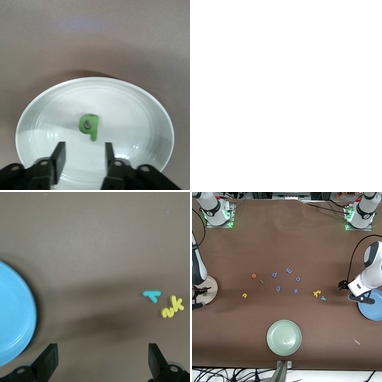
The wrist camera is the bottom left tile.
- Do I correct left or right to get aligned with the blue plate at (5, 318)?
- left
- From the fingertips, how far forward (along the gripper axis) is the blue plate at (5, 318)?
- 4.0 inches
